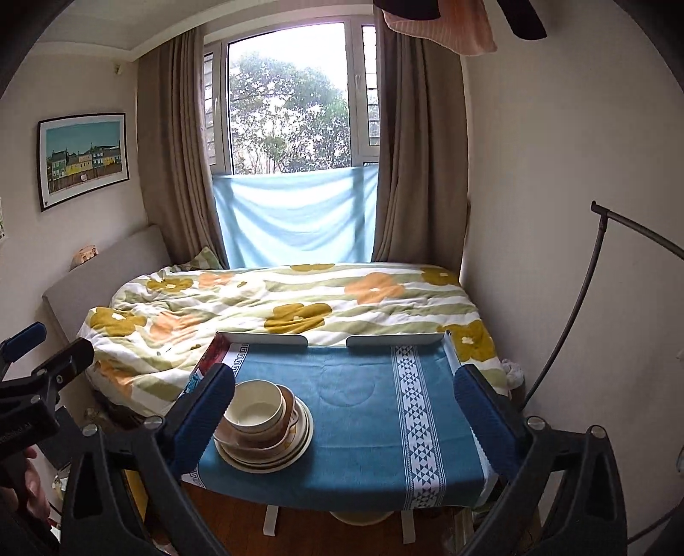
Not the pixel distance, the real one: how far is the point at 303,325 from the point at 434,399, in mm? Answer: 679 millimeters.
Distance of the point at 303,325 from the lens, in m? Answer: 1.079 meters.
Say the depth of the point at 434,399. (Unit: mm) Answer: 510 millimeters.
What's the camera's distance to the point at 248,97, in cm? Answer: 136.1 centimeters.
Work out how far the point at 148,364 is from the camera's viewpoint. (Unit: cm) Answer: 78.7 centimeters.
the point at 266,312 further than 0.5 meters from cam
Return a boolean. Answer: True
